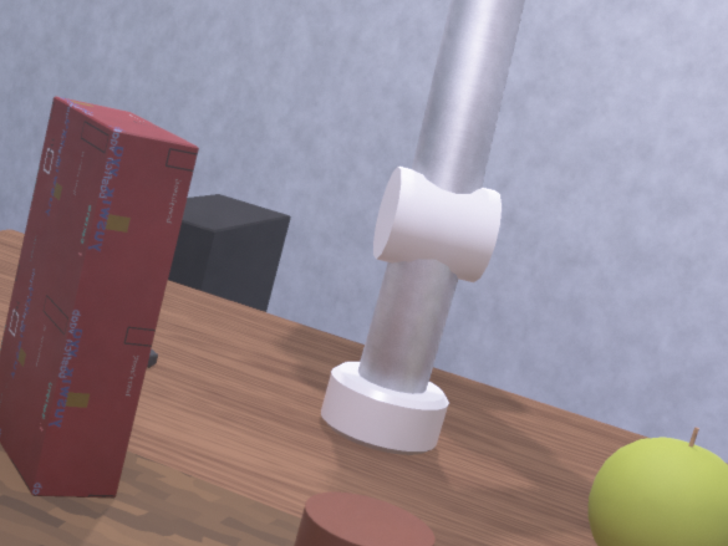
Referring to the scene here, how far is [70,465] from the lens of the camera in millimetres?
523

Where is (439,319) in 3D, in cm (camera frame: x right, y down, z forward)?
(4.6, 2.8, 71.7)

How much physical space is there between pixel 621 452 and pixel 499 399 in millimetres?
293

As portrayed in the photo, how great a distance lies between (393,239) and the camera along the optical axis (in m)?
0.692

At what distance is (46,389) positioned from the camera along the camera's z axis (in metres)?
0.518

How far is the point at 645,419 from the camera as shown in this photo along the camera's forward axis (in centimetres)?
285.1

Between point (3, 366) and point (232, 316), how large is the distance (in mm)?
371

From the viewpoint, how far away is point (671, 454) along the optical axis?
1.962 feet

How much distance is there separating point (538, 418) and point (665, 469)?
0.967 ft

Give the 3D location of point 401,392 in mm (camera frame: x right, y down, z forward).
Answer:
(22, 72, 717)

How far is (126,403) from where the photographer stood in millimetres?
528

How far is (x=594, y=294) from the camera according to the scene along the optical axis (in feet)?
9.632

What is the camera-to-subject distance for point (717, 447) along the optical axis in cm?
274.6

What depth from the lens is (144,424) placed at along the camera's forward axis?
64.6 cm

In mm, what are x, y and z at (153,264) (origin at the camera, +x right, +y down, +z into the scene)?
(-91, -4, 515)
